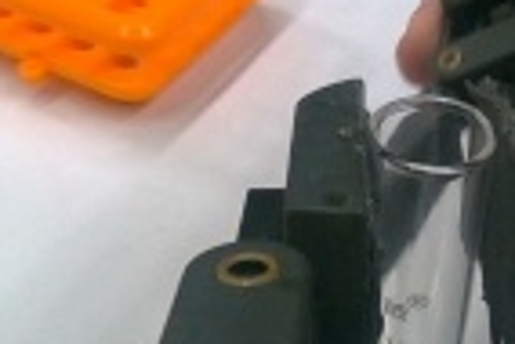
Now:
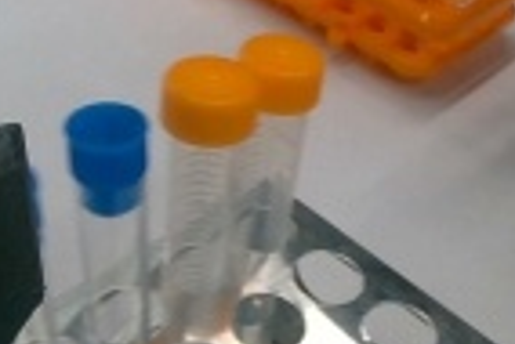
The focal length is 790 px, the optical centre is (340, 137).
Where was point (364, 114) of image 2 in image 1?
[78, 163]
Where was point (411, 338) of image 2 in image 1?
out of view
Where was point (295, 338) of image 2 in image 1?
out of view
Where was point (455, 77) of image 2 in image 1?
[199, 81]
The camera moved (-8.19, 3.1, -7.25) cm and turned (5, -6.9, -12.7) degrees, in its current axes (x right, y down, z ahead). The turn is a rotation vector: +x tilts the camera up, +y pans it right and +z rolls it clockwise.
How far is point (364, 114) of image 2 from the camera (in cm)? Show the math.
In image 1: (78, 163)
Lens distortion: small
Corrected for the turn = (78, 163) rotated by (-5, 6.9, 12.7) degrees = (172, 183)
Parallax in x = 172 - 364 = -192 px
Pixels from centre = 172 - 340 = -168 px
Depth = (focal length * move right - pixels from centre * move ahead) / parallax = (790 * (-8.19) - (-168) * (-7.25)) / (-192) = (-6470.1 - 1218) / (-192) = -7688.1 / (-192) = 40.0 cm
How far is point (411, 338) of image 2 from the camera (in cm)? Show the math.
In image 1: out of view, so can't triangulate
Depth by eye: about 29.2 cm
